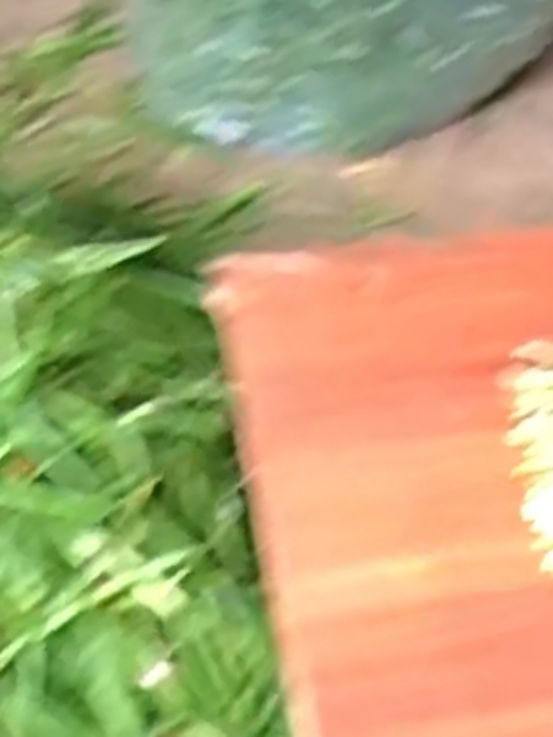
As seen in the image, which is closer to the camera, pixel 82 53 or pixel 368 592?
pixel 368 592

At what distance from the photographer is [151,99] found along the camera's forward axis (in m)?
1.348

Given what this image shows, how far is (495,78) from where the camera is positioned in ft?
4.439

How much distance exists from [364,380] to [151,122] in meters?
0.709

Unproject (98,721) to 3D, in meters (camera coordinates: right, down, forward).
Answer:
(-0.105, 0.210, 0.755)

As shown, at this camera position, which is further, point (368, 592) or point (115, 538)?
point (115, 538)

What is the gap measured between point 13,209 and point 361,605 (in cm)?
45.1

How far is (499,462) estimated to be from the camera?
604 mm

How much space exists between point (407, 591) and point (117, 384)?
305 mm

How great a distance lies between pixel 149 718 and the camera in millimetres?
751

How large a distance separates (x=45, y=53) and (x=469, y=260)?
32.52 inches

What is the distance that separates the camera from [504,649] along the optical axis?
553 millimetres

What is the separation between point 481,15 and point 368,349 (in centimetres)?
65.2

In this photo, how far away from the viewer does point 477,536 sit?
58.5cm

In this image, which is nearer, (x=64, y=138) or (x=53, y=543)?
(x=53, y=543)

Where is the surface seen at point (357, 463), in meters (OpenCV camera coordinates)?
(0.041, 0.048, 0.622)

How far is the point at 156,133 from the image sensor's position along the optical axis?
4.296 feet

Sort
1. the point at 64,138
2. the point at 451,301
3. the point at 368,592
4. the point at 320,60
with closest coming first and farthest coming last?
the point at 368,592 → the point at 451,301 → the point at 320,60 → the point at 64,138

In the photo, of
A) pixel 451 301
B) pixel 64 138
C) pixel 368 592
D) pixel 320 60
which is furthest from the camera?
pixel 64 138

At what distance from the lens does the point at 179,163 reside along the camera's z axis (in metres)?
1.298

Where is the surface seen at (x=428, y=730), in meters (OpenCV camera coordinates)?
(0.064, 0.152, 0.518)

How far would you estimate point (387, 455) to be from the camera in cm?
62.5

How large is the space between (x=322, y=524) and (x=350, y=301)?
17.8 centimetres
